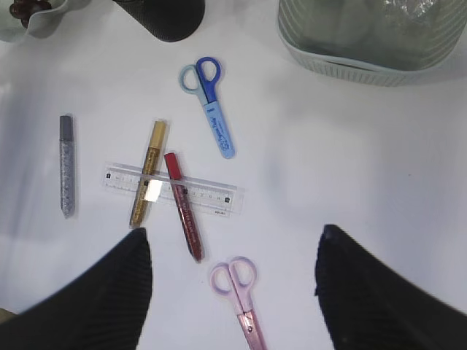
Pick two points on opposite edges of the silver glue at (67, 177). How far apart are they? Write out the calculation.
Actual size ≈ 12.9 cm
Endpoints: (66, 115), (68, 216)
Apparent size = √((68 - 66)² + (216 - 115)²) = 101 px
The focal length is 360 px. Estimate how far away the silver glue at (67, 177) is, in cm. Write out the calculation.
Distance = focal length · actual size / apparent size = 360 · 12.9 / 101 = 46.0 cm
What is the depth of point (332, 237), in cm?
10.6
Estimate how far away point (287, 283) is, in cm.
38.2
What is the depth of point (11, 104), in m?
0.497
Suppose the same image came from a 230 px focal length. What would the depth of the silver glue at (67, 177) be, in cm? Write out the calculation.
Distance = focal length · actual size / apparent size = 230 · 12.9 / 101 = 29.4 cm
